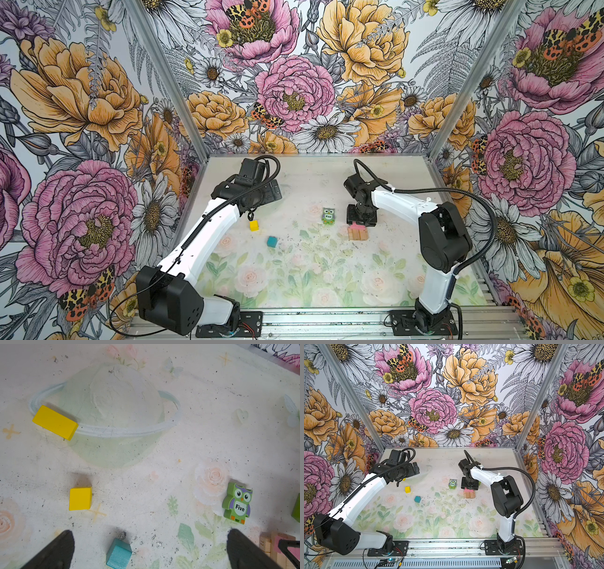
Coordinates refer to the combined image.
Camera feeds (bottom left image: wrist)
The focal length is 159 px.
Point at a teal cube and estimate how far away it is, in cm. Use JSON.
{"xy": [118, 555], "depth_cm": 24.5}
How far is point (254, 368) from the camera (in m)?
0.41
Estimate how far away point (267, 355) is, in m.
0.45
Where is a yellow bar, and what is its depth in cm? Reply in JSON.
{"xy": [55, 423], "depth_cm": 26.1}
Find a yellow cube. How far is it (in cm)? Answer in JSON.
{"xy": [80, 498], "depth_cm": 24.3}
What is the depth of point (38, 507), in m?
0.25
